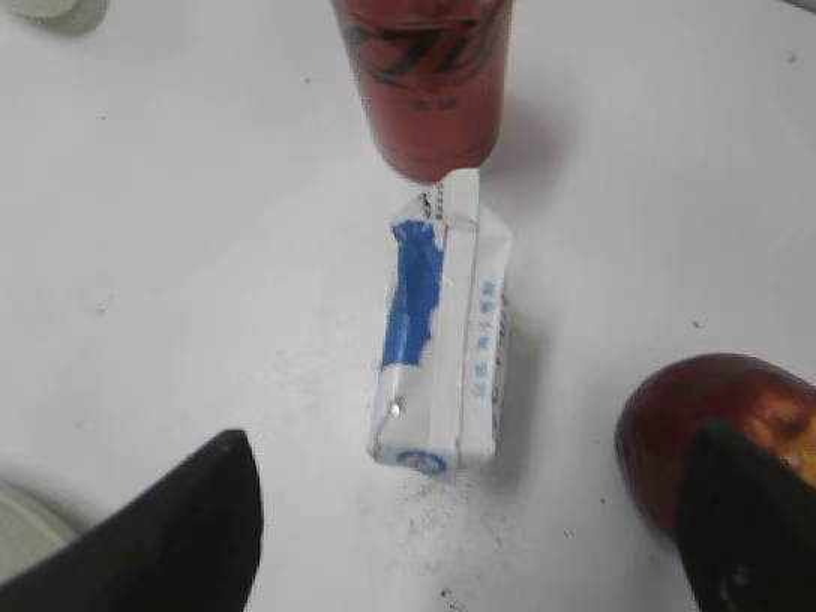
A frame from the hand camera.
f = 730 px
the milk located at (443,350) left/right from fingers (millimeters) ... 7 left
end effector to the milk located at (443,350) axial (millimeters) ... 56
